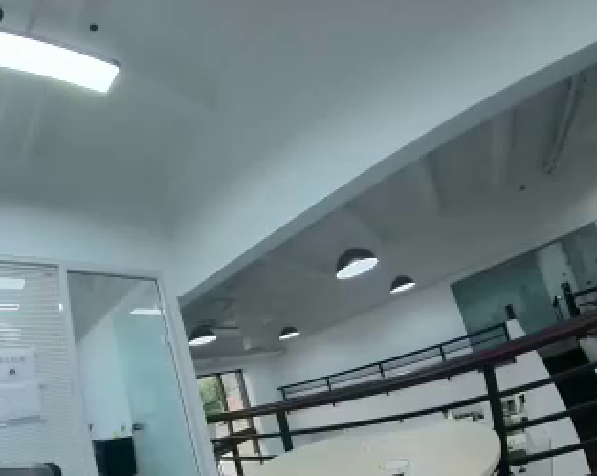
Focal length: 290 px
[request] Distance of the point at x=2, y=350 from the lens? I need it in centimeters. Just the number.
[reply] 101.6
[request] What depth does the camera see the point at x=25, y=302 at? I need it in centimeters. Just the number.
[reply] 130.7
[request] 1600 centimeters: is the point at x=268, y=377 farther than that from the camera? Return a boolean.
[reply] False
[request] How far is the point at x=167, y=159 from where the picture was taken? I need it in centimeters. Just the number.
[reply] 291.2
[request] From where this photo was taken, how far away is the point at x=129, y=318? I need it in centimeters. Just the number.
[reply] 240.0
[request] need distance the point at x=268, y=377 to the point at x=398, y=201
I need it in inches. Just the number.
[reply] 231.7
